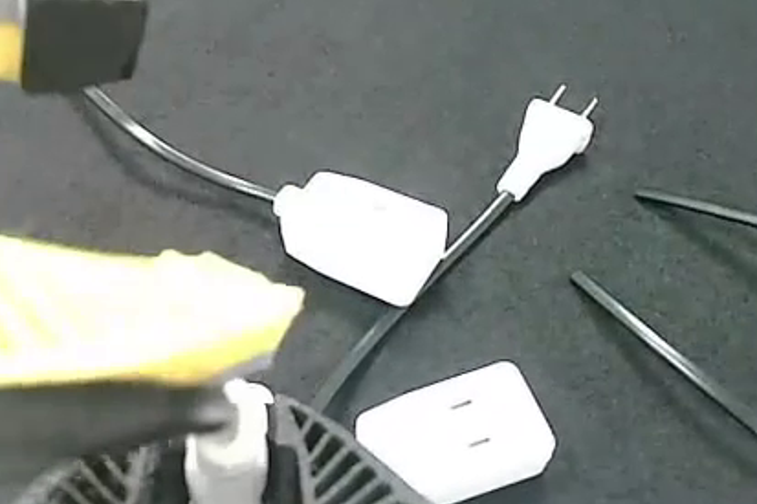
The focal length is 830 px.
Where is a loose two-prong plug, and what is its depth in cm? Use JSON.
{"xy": [552, 138], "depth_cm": 29.4}
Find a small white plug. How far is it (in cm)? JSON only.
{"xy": [228, 490], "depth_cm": 11.9}
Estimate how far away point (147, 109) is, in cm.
32.7
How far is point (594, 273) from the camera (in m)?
0.275
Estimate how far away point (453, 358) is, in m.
0.262
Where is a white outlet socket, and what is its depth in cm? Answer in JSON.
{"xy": [459, 431], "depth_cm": 22.9}
